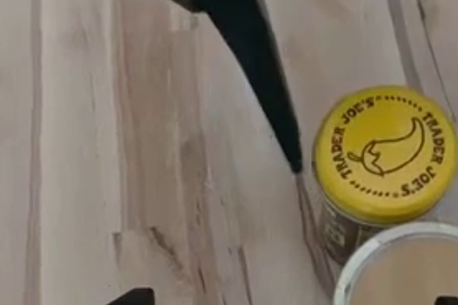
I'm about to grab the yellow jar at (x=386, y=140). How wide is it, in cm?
~4.9 cm.
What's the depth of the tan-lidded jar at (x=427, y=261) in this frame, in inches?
~6.6 in.
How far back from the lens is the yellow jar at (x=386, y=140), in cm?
~18.1 cm.
